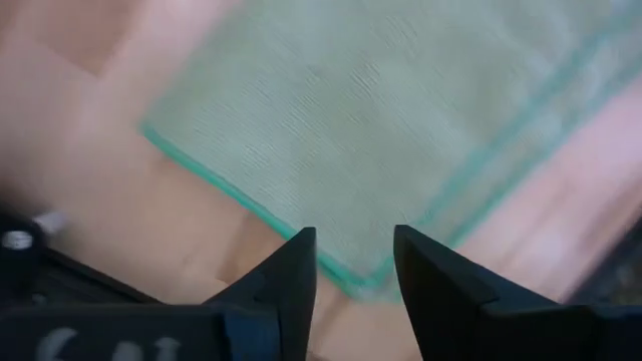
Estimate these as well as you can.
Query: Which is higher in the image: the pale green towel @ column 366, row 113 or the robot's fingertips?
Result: The pale green towel @ column 366, row 113
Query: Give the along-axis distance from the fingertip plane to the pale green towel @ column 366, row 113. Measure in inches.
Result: Approx. 3.6in
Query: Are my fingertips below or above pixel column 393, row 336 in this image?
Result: Above
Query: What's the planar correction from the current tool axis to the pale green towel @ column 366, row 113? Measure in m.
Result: Right by 0.014m / up by 0.029m
